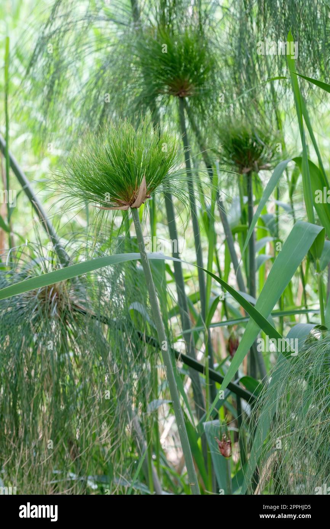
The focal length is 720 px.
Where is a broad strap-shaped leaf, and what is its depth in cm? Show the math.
Pixel: (302, 136)
Endpoints: (290, 32), (312, 222)
Size in the image = √((312 - 290)² + (222 - 32)²) = 191 px
Actual size ≈ 35.5 cm
Depth = focal length × actual size / size in the image = 720 × 35.5 / 191 = 133.8 cm
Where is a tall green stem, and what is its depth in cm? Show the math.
Pixel: (182, 297)
Endpoints: (153, 107), (206, 456)
Size in the image = √((206 - 153)² + (456 - 107)²) = 353 px
Actual size ≈ 86.6 cm
Depth = focal length × actual size / size in the image = 720 × 86.6 / 353 = 176.6 cm
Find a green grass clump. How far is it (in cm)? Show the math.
Pixel: (119, 164)
Endpoints: (60, 185), (176, 144)
Size in the image = √((176 - 60)² + (185 - 144)²) = 123 px
Actual size ≈ 19.7 cm
Depth = focal length × actual size / size in the image = 720 × 19.7 / 123 = 115.3 cm
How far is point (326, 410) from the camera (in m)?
1.231
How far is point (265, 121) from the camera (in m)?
1.824
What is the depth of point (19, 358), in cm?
151.5
